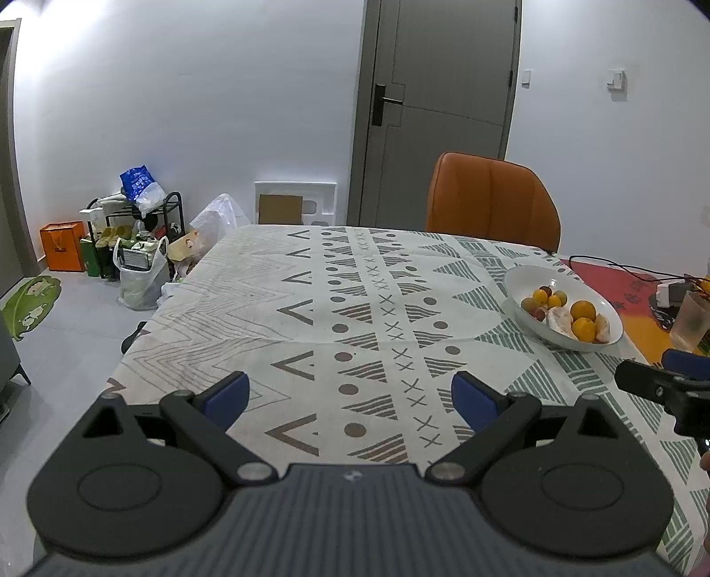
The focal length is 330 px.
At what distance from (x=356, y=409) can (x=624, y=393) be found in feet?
1.132

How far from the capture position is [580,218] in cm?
110.8

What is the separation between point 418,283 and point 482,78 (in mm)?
1683

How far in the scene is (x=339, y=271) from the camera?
49.6 centimetres

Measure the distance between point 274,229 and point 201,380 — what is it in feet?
1.307

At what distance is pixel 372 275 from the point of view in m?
0.493

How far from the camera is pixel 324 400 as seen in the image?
289mm

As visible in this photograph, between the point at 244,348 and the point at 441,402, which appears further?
the point at 244,348

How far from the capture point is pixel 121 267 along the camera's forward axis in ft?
4.802

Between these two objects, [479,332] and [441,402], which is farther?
[479,332]

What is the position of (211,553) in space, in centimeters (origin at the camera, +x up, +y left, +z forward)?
(-3.9, 2.2, 3.6)

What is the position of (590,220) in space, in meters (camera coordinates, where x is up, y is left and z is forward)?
(0.303, -0.955, 1.046)

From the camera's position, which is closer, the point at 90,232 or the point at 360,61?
the point at 360,61

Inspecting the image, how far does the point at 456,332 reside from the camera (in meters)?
0.392

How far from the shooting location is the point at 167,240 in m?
1.559

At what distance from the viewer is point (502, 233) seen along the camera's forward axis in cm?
93.9

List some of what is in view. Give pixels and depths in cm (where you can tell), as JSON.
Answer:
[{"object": "frosted cup", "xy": [692, 322]}, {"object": "white bowl", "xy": [524, 278], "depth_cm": 47.9}, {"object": "counter", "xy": [249, 311], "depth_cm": 38.8}, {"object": "orange chair", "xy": [493, 202], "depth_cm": 91.6}]

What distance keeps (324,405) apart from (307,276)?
232mm
